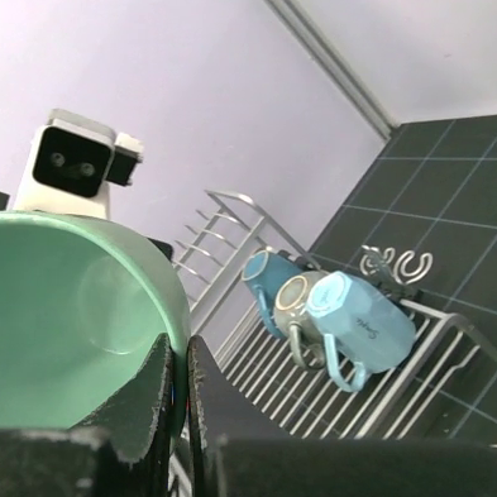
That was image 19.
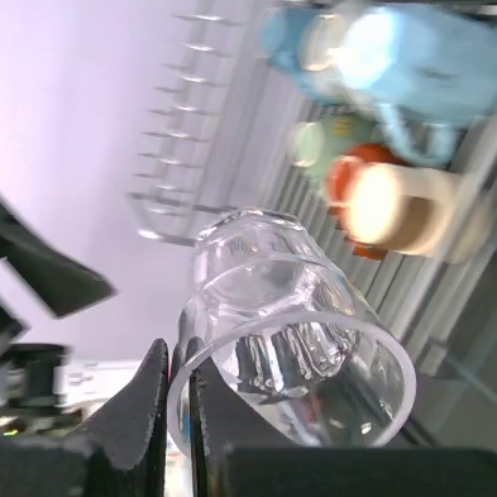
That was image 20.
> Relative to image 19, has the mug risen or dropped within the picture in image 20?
Risen.
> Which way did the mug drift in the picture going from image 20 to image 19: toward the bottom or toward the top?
Toward the bottom.
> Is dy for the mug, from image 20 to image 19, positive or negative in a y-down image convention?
Positive.
